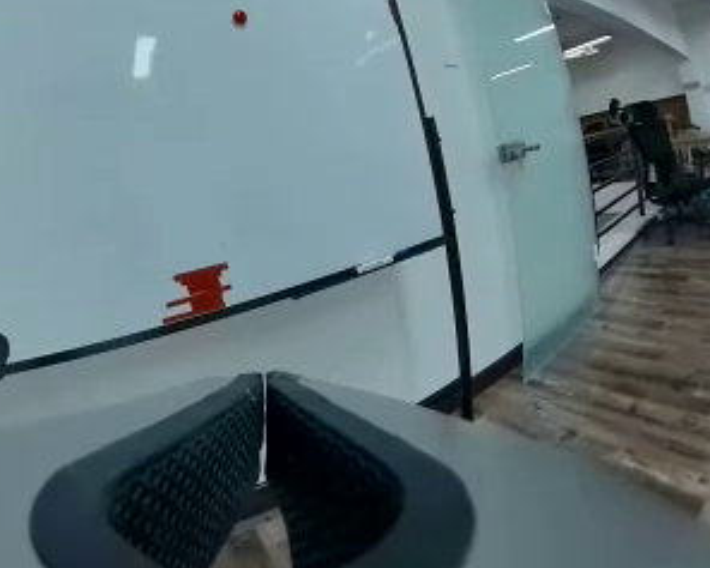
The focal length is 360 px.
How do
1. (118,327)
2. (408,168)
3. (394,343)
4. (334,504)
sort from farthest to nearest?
(394,343), (408,168), (118,327), (334,504)

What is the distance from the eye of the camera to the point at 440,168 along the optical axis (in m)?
0.920

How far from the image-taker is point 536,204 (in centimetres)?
155.3

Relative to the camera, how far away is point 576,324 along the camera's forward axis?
1928 mm

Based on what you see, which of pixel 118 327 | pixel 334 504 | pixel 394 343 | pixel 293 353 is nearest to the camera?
pixel 334 504

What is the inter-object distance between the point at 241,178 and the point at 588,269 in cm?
199.3

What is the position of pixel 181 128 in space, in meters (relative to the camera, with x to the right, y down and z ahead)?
(-0.308, -0.274, 0.555)

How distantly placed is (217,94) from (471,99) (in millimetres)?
1125

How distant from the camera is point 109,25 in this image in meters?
0.436

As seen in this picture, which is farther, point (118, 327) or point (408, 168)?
point (408, 168)

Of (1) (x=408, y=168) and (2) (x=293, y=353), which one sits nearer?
(1) (x=408, y=168)

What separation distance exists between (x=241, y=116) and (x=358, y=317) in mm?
766

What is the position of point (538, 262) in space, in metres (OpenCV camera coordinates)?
(0.817, -0.069, 1.608)

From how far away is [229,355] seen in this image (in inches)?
39.00

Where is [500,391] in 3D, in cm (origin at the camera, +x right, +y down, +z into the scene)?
(64.7, 48.9, 165.4)

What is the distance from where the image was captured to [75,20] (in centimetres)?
39.9

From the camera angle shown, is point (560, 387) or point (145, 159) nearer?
point (145, 159)

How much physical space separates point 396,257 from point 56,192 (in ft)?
2.365

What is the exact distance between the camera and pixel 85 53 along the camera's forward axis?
426 mm

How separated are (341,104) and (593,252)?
6.046 feet

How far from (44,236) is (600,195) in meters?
4.000

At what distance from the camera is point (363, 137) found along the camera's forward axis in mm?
780

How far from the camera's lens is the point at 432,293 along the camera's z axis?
1.381 metres
